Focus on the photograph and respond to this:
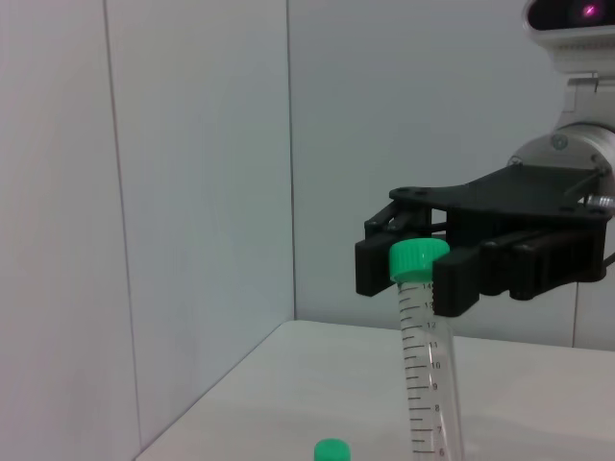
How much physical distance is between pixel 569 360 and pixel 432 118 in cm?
34.4

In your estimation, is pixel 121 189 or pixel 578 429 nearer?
pixel 121 189

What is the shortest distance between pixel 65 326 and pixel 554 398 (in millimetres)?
495

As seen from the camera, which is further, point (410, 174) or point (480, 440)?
point (410, 174)

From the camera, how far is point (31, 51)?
387 mm

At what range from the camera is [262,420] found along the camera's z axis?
1.939ft

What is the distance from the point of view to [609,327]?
0.754 m

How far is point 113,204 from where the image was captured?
476mm

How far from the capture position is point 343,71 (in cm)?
78.4

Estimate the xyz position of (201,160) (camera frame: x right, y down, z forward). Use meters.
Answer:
(-0.102, -0.074, 0.599)

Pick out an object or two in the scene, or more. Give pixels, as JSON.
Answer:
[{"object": "slim clear plastic test tube", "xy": [427, 365]}]

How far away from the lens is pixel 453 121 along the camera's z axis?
753mm

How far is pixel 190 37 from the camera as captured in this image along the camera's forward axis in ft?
1.857

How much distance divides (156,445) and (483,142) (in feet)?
1.708

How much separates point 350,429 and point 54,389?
27.8 cm

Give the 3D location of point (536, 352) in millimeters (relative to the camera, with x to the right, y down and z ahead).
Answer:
(297, 152, 746)

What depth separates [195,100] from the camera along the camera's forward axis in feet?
1.907

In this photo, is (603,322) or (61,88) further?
(603,322)
